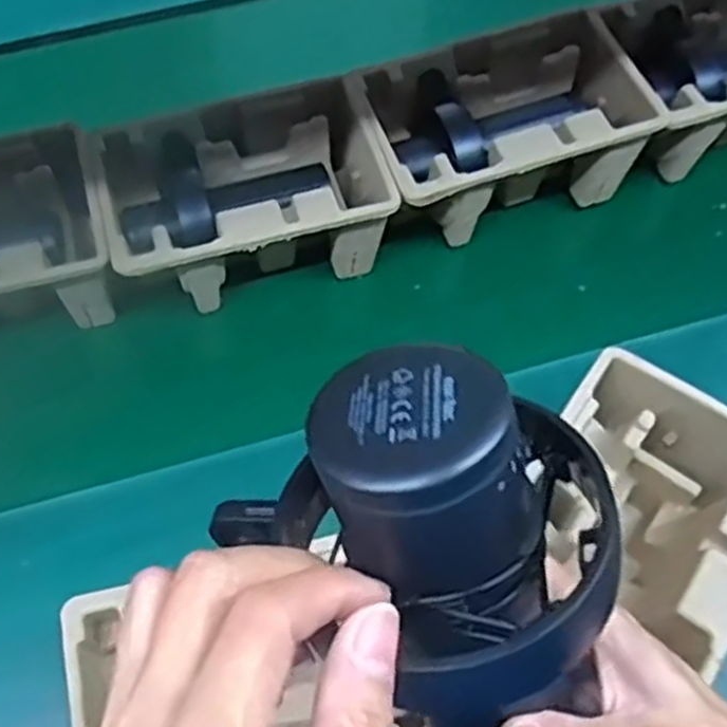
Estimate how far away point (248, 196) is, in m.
0.642
